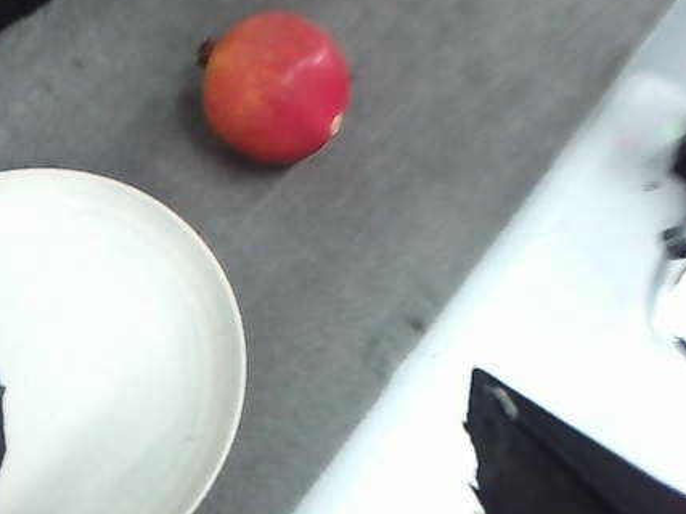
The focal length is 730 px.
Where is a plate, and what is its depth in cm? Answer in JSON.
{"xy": [58, 280], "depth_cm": 37.7}
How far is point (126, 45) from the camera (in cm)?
45.4
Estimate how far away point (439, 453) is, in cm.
36.1
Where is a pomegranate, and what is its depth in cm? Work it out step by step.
Location: (275, 84)
Edge pixels: (241, 21), (308, 154)
Apparent size = √((308 − 241)² + (154 − 21)²) = 149 px
Real size ≈ 7.9 cm
Distance = focal length × real size ÷ apparent size = 730 × 7.9 ÷ 149 = 38.7 cm
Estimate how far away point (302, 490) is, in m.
0.349
